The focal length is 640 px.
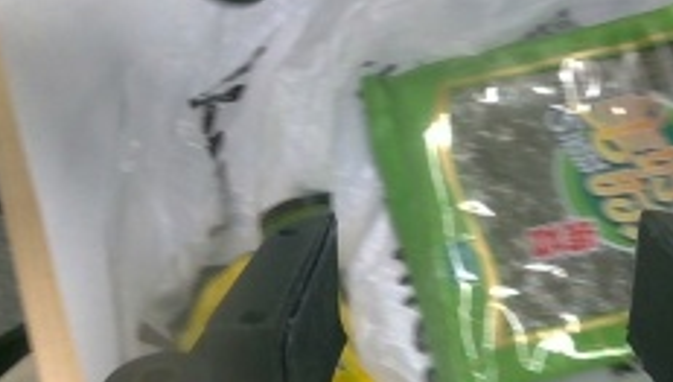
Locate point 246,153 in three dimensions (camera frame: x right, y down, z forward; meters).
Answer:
(-0.031, -0.013, 0.233)

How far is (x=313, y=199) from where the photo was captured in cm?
21.4

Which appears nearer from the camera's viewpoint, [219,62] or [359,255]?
[359,255]

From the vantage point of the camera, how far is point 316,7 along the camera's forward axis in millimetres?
250

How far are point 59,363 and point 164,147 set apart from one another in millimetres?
83

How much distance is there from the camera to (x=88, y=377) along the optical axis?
0.709 feet

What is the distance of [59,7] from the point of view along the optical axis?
0.948 feet

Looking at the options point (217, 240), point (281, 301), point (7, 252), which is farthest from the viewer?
point (7, 252)

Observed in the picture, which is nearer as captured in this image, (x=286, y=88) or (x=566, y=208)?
(x=566, y=208)

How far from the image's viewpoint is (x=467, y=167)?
0.184 metres

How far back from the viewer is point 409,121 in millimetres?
197

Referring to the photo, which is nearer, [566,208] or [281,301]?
[281,301]

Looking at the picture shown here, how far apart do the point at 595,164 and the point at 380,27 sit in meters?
0.099

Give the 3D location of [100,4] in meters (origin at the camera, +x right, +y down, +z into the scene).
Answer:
(-0.096, -0.077, 0.283)

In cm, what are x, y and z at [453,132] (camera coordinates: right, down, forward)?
(3.6, -1.8, 19.0)

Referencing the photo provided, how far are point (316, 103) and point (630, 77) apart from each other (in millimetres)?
107

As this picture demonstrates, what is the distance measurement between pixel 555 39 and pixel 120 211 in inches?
6.36

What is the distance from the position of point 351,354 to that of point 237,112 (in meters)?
0.102

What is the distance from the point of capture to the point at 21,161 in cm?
26.8

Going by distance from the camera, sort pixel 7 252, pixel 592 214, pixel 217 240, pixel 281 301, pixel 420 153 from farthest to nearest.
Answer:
pixel 7 252 → pixel 217 240 → pixel 420 153 → pixel 592 214 → pixel 281 301

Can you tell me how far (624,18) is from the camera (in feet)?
0.627

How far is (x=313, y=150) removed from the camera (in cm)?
22.2

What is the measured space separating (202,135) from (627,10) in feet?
0.518
